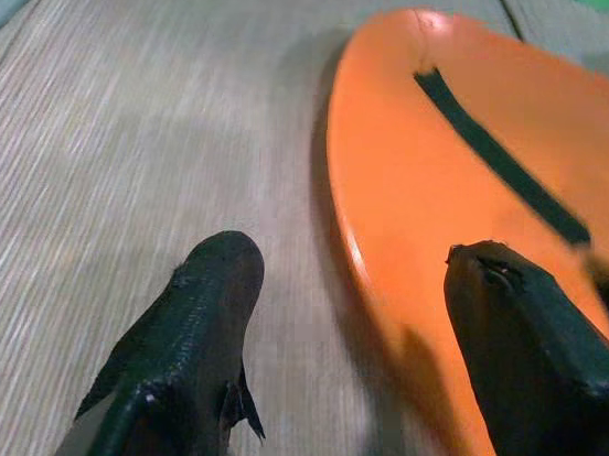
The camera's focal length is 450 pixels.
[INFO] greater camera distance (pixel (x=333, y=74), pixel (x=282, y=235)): pixel (x=333, y=74)
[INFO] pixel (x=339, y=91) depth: 16.1cm
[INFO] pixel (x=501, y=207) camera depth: 17.6cm
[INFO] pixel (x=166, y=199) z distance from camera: 13.0cm
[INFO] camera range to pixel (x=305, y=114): 16.5cm
